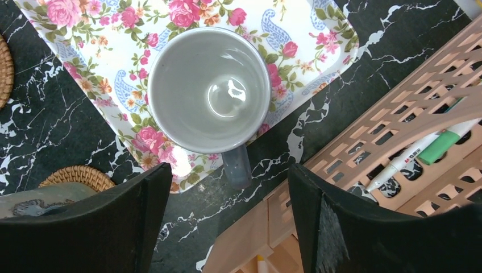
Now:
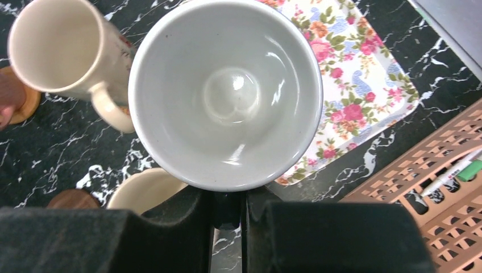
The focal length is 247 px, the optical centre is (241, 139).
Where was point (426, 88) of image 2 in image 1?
[375, 26]
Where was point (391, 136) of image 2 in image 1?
[324, 107]
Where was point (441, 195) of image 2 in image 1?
[397, 184]
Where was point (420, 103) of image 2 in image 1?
[366, 51]
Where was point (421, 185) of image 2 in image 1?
[369, 175]
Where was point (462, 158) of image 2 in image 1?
[426, 130]
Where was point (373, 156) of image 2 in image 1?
[300, 137]
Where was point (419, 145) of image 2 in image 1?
[362, 118]
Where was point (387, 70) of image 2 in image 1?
[313, 4]
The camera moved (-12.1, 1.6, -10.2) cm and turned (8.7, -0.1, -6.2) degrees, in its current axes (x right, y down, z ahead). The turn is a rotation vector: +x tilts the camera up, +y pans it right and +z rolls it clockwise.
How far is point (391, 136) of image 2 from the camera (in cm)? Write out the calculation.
Same point in image 1: (324, 107)
Lens distortion: small
With the camera's turn undone = (324, 107) rotated by (-8.7, 0.1, 6.2) degrees = (325, 154)
Shift in x = 325 − 391 = -66 px
Pixels from centre = 325 − 241 = 84 px
Depth = (focal length × move right − pixels from centre × move ahead) / shift = (247 × (-12.1) − 84 × (-10.2)) / (-66) = (-2988.7 − (-856.8)) / (-66) = -2131.9 / (-66) = 32.3 cm
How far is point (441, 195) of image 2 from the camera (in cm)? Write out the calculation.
Same point in image 1: (397, 184)
Lens distortion: small
With the camera's turn undone = (397, 184) rotated by (-8.7, 0.1, 6.2) degrees = (397, 242)
Shift in y = 242 − 195 = 47 px
Pixels from centre = 242 − 139 = 103 px
Depth = (focal length × move down − pixels from centre × move ahead) / shift = (247 × 1.6 − 103 × (-10.2)) / 47 = (395.2 − (-1050.6)) / 47 = 1445.8 / 47 = 30.8 cm
